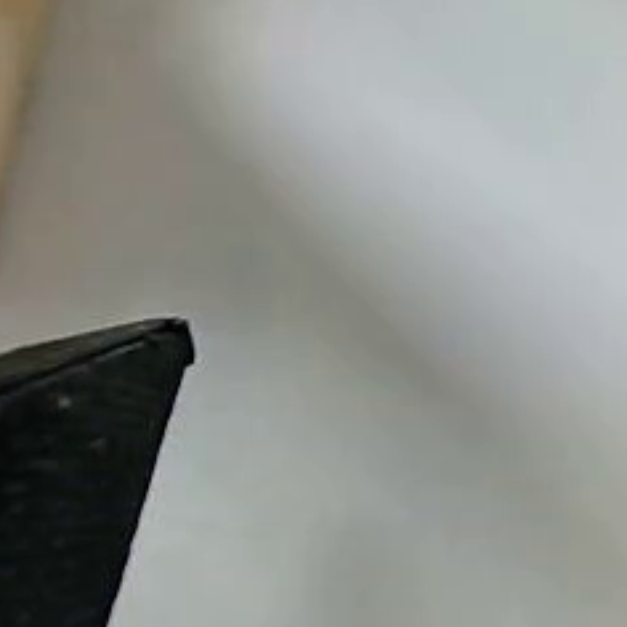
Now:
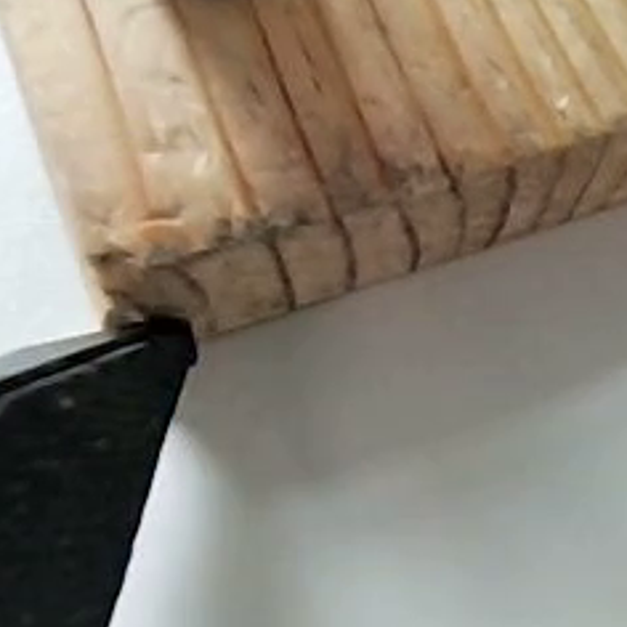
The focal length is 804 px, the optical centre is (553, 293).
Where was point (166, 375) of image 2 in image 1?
on the gripper
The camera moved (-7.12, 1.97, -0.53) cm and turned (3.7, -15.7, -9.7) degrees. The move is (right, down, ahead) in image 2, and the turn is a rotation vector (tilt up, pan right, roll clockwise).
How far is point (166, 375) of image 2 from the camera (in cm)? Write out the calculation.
Same point in image 1: it moves with the camera, so can't triangulate
Estimated depth ≈ 8.7 cm
